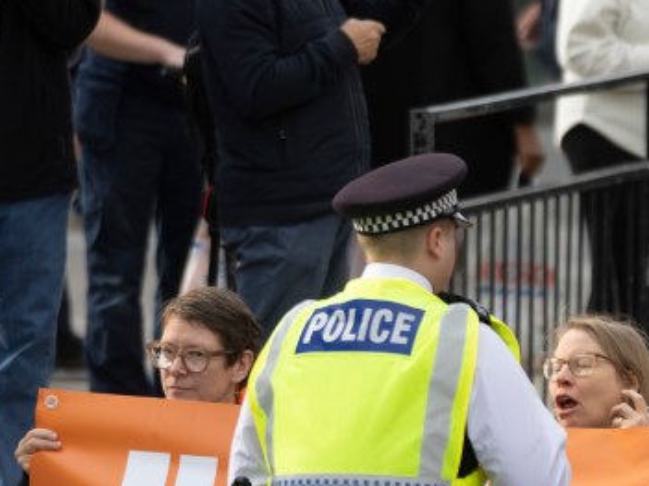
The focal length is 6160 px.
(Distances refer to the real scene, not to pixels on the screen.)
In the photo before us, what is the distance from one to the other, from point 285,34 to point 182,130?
2664mm

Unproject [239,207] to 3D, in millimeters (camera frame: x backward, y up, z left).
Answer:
(-16085, 92, 222)

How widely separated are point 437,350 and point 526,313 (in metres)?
6.19

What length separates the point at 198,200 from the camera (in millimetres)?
18792

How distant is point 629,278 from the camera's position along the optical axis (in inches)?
727

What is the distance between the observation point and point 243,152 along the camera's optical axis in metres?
16.1

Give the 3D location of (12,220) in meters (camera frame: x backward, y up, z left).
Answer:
(-16.19, 0.06, 0.82)

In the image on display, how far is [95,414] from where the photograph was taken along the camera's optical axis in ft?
43.3

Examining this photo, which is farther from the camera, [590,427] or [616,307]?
[616,307]

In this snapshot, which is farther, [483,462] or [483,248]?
[483,248]

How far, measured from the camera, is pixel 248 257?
16.1 meters

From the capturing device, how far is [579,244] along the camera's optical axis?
18.0 m

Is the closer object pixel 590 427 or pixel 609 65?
pixel 590 427

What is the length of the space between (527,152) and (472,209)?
241cm

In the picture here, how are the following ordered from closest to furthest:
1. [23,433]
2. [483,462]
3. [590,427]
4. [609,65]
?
[483,462], [590,427], [23,433], [609,65]

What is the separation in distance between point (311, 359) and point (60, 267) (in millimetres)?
4891

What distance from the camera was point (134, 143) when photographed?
726 inches

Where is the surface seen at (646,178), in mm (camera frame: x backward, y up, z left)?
(-18552, 195, -969)

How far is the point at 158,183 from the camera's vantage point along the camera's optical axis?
61.0 ft

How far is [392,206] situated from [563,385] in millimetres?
2143

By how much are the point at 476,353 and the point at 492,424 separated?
14 centimetres

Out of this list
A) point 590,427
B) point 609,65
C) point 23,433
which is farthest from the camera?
point 609,65

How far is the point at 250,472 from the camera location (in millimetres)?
11984
